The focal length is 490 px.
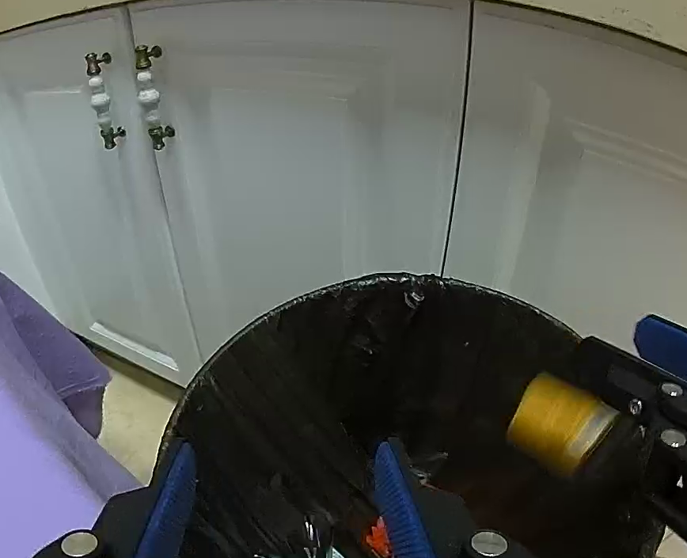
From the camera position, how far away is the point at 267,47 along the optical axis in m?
0.40

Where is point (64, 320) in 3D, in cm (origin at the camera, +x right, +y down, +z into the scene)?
(-59.0, 7.7, 91.7)

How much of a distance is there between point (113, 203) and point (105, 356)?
19.19 inches

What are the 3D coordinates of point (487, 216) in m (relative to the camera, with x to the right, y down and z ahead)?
(0.125, -0.056, 0.412)

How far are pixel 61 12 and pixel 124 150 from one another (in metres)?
0.19

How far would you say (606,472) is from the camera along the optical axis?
246 millimetres

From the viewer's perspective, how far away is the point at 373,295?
32.9 cm

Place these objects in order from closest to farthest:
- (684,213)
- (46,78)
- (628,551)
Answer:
(628,551), (684,213), (46,78)

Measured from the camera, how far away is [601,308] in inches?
15.84

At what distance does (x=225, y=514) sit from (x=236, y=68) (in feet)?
1.24

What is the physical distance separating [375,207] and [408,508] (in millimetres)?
384

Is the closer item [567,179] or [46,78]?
[567,179]

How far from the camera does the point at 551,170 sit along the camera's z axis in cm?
36.2

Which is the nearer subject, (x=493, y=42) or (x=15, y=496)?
(x=15, y=496)

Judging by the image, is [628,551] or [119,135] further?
[119,135]

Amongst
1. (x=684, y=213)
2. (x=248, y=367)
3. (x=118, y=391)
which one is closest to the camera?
(x=248, y=367)

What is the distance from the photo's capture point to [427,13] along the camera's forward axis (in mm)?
329

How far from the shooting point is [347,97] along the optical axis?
40.1 centimetres

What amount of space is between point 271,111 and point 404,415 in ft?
0.97

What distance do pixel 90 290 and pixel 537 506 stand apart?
76.9 centimetres

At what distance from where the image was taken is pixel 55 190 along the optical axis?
0.65m

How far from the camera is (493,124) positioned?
14.28 inches

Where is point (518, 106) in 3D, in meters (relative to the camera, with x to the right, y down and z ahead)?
(0.137, -0.134, 0.345)
